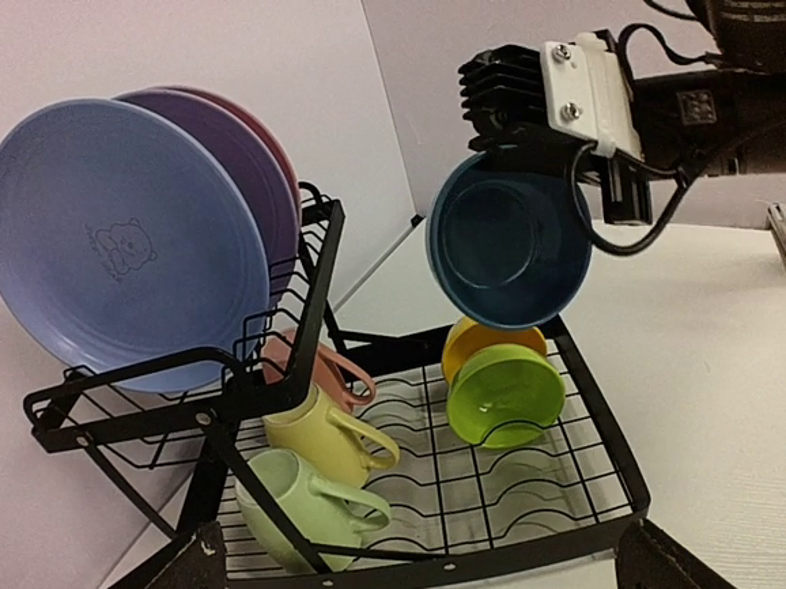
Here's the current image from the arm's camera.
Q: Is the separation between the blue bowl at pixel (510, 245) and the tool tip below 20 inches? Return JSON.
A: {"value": true}
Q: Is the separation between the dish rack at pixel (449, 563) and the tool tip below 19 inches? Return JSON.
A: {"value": true}
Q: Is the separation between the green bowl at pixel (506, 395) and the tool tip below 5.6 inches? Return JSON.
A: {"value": false}
